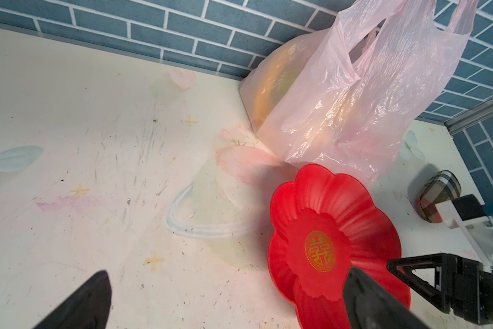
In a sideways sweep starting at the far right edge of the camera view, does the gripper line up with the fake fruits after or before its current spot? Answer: before
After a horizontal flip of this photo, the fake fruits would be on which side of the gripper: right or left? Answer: left
